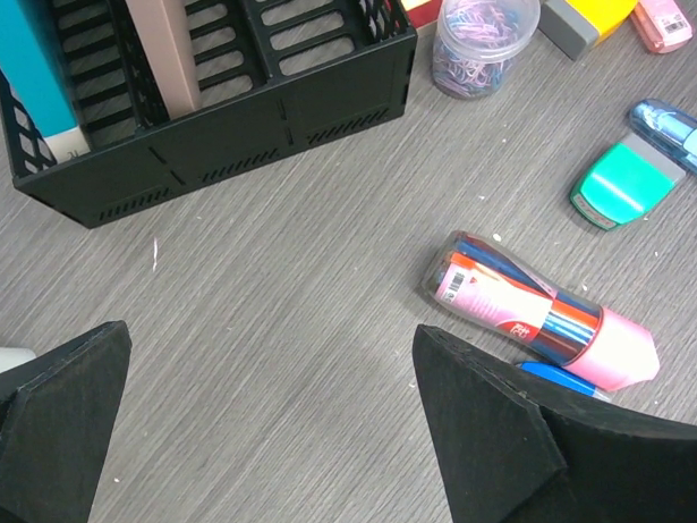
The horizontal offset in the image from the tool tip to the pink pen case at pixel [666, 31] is 26.6 cm right.
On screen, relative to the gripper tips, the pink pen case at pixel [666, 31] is higher.
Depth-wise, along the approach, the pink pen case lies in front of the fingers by 25.1 cm.
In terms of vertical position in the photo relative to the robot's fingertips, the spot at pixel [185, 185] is further up.
